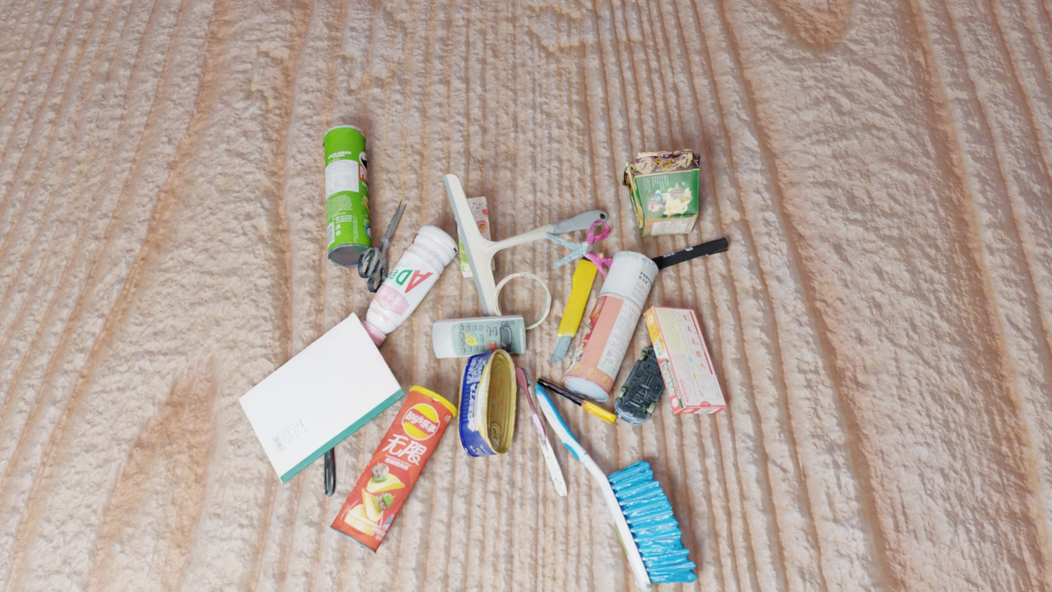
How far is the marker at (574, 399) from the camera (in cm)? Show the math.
Opposite edges: (537, 380), (615, 420)
Real span across the line of sight ≈ 12.4 cm
Apparent span = √((615 - 537)² + (420 - 380)²) = 88 px
Focal length ≈ 750 px
Distance = focal length · real span / apparent span = 750 · 12.4 / 88 = 105.7 cm
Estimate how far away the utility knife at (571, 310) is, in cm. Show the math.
Opposite edges: (589, 261), (556, 363)
Real span across the line of sight ≈ 16.0 cm
Apparent span = √((589 - 556)² + (363 - 261)²) = 107 px
Distance = focal length · real span / apparent span = 750 · 16.0 / 107 = 112.1 cm
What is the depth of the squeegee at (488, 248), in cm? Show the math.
Opposite edges: (454, 219), (607, 219)
Real span across the line of sight ≈ 23.1 cm
Apparent span = 607 - 454 = 153 px
Distance = focal length · real span / apparent span = 750 · 23.1 / 153 = 113.2 cm
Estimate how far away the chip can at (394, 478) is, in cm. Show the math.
Opposite edges: (437, 393), (352, 539)
Real span across the line of sight ≈ 22.3 cm
Apparent span = √((437 - 352)² + (539 - 393)²) = 169 px
Distance = focal length · real span / apparent span = 750 · 22.3 / 169 = 99.0 cm
